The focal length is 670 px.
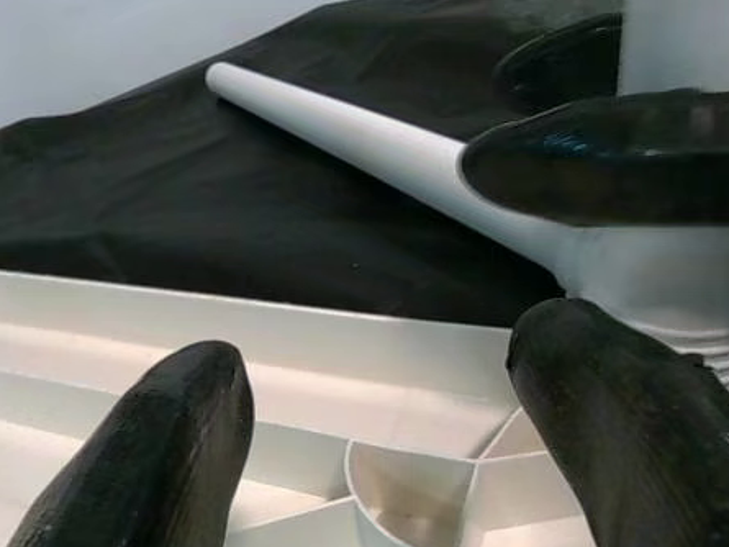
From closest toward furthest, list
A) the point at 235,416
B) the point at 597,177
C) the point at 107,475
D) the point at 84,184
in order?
the point at 107,475, the point at 235,416, the point at 597,177, the point at 84,184

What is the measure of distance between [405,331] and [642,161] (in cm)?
11.8

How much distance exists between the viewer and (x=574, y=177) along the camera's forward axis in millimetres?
132

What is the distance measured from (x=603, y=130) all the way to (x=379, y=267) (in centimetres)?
15.7

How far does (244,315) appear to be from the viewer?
24.3cm

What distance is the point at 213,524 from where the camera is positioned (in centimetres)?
8.0

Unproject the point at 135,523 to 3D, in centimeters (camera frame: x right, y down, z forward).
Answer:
(-2.1, 2.3, 6.0)

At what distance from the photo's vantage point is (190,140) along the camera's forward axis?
0.420 m

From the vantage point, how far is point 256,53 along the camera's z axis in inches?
21.98

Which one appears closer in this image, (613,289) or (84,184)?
(613,289)

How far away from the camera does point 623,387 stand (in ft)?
0.249

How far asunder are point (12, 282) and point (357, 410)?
0.160m

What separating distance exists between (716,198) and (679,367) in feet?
0.209

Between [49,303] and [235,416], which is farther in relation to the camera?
[49,303]

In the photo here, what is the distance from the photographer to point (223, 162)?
381 millimetres

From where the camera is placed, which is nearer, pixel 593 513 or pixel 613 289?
pixel 593 513

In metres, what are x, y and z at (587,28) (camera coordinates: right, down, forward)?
(0.060, -0.067, 0.184)

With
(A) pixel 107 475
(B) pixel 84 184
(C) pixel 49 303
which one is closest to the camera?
(A) pixel 107 475

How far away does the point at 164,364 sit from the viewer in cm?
8.7

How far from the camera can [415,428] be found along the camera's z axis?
216 millimetres

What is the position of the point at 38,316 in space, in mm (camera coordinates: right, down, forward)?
(-136, 18, 269)

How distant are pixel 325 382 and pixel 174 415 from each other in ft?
0.548
